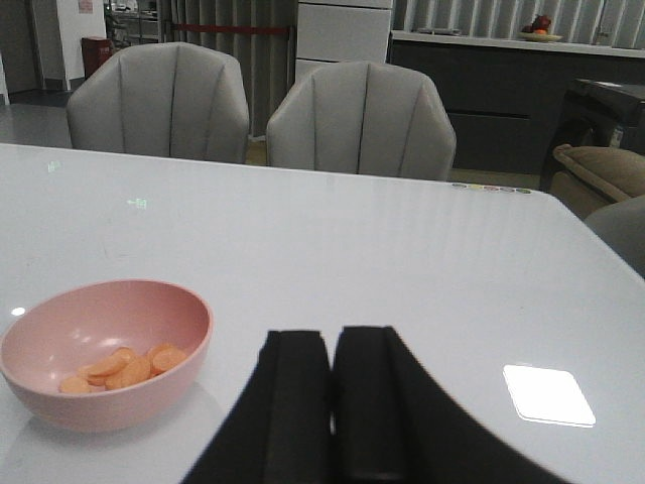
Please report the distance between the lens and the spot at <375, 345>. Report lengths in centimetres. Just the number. 10.2
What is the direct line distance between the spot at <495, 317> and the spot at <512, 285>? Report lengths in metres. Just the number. 0.080
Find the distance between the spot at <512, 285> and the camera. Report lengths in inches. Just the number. 22.2
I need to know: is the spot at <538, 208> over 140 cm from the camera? no
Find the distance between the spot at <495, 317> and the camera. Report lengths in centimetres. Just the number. 49.9
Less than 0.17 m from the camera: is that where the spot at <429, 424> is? yes
